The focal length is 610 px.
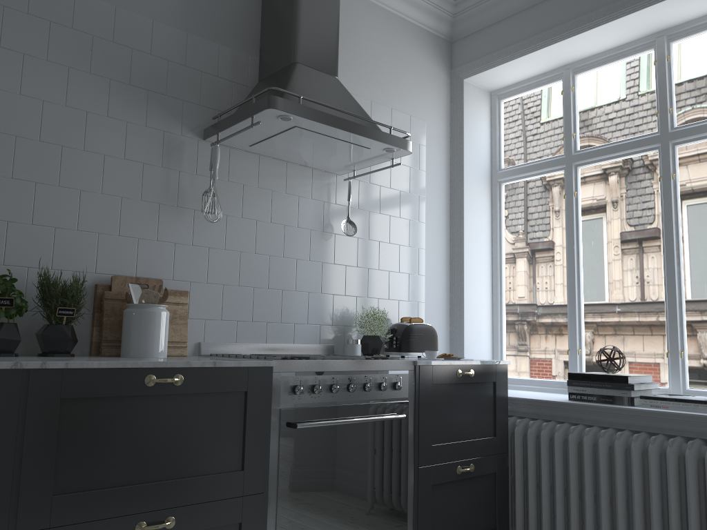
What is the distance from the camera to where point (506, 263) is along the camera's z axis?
409 centimetres

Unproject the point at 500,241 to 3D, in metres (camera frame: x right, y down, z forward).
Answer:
(0.99, -0.16, 4.12)

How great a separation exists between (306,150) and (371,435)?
137 cm

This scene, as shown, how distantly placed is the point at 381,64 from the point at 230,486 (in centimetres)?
260

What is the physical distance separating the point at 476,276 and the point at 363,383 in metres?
1.65

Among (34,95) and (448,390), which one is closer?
(34,95)

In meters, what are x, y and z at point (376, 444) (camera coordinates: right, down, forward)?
(0.10, 0.76, 2.61)

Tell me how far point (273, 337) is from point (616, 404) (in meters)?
1.72

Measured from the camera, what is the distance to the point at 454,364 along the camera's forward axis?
117 inches

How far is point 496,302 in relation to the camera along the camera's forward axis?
13.4 ft

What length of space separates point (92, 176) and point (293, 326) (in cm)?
119

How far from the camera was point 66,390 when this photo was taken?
1.82 m

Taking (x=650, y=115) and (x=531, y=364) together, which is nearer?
(x=650, y=115)

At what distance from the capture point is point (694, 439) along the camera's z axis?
2.79 metres

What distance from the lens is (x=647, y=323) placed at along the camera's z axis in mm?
3352

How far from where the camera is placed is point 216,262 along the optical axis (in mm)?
2868

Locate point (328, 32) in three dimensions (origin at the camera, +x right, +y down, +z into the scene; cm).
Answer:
(-12, -115, 302)

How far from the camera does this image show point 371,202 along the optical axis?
3558 mm

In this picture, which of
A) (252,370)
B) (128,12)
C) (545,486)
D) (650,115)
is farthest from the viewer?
(650,115)

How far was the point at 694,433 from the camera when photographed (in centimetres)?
269

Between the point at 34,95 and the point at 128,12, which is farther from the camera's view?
the point at 128,12

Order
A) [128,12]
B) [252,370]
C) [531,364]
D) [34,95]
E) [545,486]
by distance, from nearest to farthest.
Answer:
[252,370] < [34,95] < [128,12] < [545,486] < [531,364]

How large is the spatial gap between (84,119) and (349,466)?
1.79 metres
